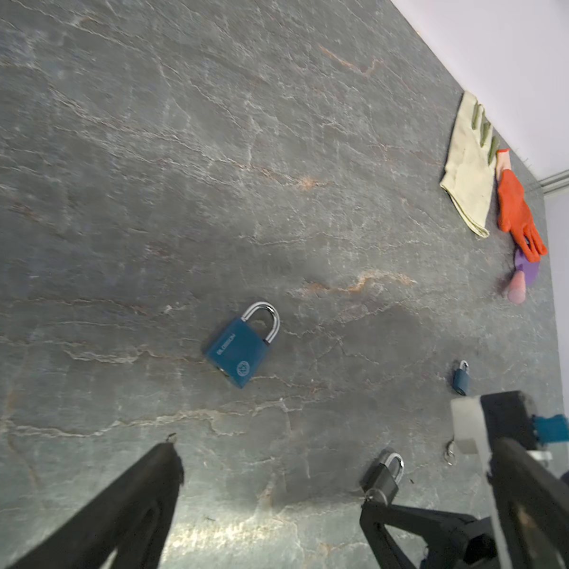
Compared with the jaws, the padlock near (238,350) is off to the left.
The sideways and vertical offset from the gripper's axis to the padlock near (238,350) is 0.064 metres to the left and 0.062 metres down.
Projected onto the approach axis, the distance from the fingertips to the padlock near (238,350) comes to 0.129 metres.
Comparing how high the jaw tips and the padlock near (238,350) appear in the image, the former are lower.
